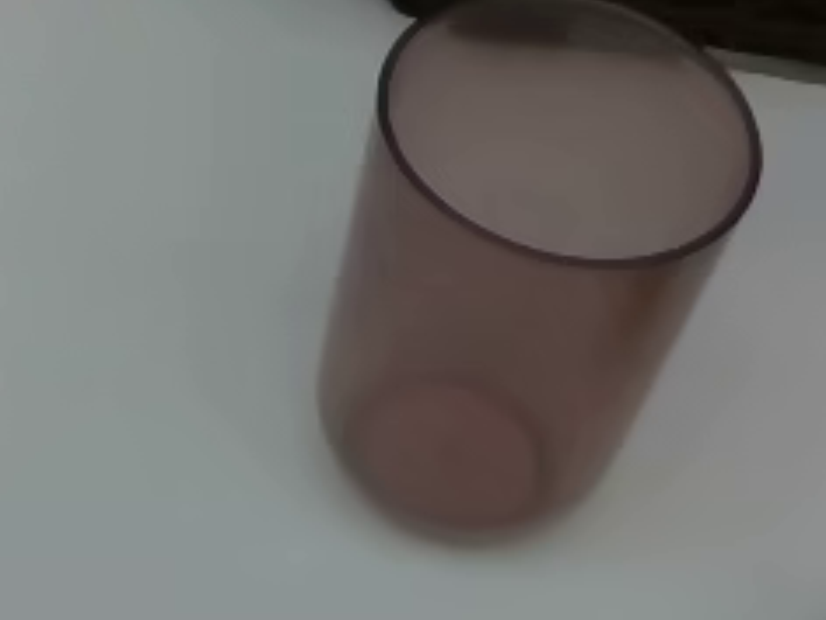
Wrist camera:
> width of the mauve cup seen at (561, 173) in cm? Format: JSON
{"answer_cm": 6.3}
> How long is the mauve cup seen at (561, 173) in cm? Format: JSON
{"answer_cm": 10.7}
> What's the range from the camera to the mauve cup seen at (561, 173) in cm? Format: JSON
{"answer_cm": 40.6}
